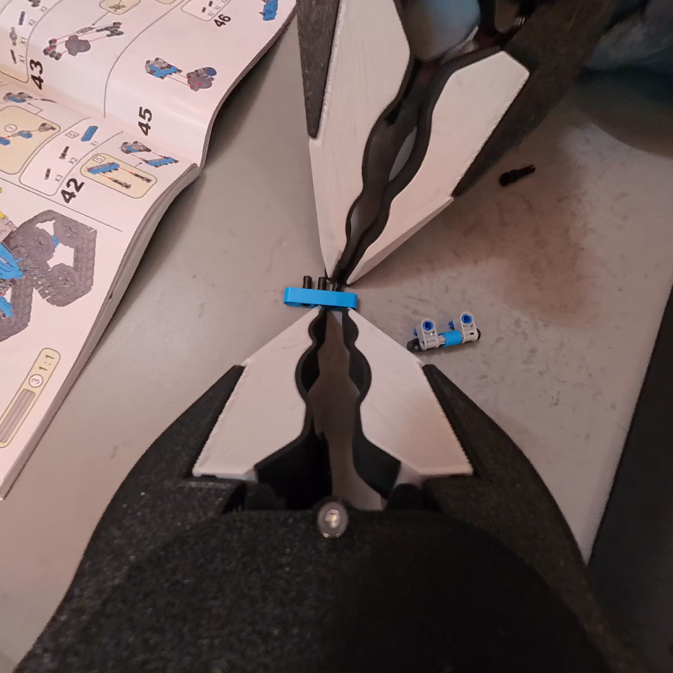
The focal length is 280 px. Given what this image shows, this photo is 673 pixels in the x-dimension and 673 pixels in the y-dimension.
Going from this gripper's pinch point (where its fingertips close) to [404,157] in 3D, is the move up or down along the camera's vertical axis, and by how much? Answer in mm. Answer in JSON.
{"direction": "up", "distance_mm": 94}

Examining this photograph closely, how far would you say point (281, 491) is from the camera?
0.074 m

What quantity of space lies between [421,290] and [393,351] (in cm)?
7.5

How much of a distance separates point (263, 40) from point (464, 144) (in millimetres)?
161

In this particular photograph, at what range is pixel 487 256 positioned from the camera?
0.170 meters

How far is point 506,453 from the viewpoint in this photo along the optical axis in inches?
2.67

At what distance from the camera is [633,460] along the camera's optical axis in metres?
0.150

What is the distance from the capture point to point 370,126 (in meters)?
0.101

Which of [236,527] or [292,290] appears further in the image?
[292,290]

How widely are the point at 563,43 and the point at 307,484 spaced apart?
19.0 centimetres

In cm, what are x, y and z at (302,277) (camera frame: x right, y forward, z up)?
(-1.9, 15.8, 3.3)

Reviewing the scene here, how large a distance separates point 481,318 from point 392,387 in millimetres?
105

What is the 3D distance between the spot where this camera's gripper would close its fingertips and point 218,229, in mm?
80

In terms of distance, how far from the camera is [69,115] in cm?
15.0

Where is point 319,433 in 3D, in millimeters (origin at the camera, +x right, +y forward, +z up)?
(-9, 145, -50)

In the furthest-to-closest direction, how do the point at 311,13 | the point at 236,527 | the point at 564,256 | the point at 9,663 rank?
the point at 564,256, the point at 9,663, the point at 311,13, the point at 236,527

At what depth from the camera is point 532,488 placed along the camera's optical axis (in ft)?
0.198

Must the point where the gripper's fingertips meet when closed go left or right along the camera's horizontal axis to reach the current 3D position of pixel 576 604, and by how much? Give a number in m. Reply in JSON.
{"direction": "right", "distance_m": 0.038}

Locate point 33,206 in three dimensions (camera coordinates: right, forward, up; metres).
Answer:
(-0.146, 0.136, 0.062)

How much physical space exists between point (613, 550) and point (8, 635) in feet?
0.903

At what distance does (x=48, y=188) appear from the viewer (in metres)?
0.137

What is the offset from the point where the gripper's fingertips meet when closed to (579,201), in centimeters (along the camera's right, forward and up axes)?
(15.7, 3.0, 7.3)

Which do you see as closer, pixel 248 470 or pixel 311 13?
pixel 248 470

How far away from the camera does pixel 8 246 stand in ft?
0.443

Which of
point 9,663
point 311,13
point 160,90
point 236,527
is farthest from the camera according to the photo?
point 160,90

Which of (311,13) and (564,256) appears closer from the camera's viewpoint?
(311,13)

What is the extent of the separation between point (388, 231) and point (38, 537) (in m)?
0.207
